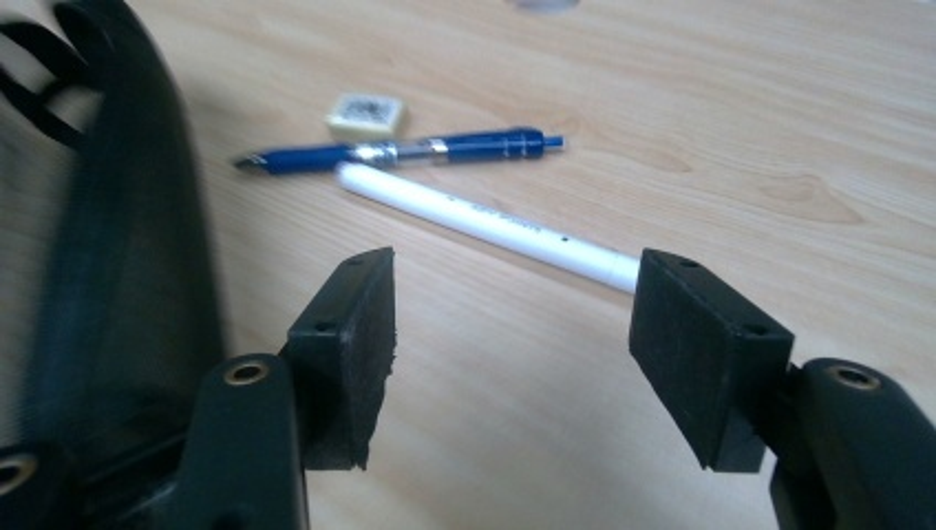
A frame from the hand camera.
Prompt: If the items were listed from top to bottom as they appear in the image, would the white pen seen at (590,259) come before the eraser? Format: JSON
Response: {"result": "no"}

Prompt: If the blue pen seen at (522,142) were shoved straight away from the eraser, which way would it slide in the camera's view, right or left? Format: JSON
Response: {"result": "right"}

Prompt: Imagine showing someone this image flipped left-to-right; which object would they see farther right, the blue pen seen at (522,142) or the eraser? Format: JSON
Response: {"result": "the eraser"}

